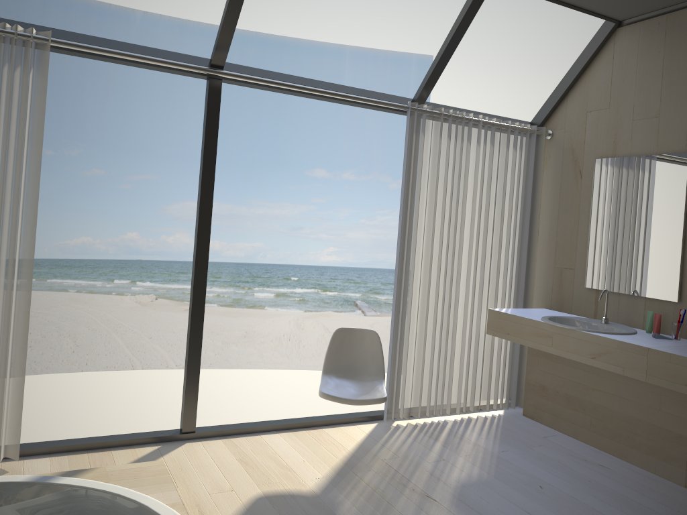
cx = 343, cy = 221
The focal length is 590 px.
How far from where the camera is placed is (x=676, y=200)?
11.4 feet

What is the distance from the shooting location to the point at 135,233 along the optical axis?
1299 cm

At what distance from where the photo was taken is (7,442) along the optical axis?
2878mm

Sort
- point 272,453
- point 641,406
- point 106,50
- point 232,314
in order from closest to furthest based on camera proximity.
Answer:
1. point 106,50
2. point 272,453
3. point 641,406
4. point 232,314

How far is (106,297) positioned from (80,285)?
0.58 metres

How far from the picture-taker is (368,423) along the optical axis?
12.7 ft

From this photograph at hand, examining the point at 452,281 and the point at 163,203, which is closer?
the point at 452,281

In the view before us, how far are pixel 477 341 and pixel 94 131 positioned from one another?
10792 mm

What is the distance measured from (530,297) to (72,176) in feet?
35.3

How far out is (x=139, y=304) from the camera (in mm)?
13065

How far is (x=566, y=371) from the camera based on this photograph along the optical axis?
3962 mm

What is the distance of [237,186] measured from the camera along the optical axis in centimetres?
1373

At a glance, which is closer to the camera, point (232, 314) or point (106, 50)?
point (106, 50)

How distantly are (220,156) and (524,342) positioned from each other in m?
10.8

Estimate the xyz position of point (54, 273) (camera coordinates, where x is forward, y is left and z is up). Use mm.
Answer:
(12267, 5980, -1062)

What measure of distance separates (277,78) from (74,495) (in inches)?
93.0

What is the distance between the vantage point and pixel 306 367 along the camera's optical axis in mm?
14202

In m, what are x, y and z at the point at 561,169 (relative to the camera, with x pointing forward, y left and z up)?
(4.29, -1.58, 0.37)

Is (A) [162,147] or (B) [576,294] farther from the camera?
(A) [162,147]

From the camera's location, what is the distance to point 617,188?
3.84 m

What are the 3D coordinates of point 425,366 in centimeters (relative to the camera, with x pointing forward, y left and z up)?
(399, -55, -97)

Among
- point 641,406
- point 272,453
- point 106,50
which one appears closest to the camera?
point 106,50

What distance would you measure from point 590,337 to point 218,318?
11288 mm
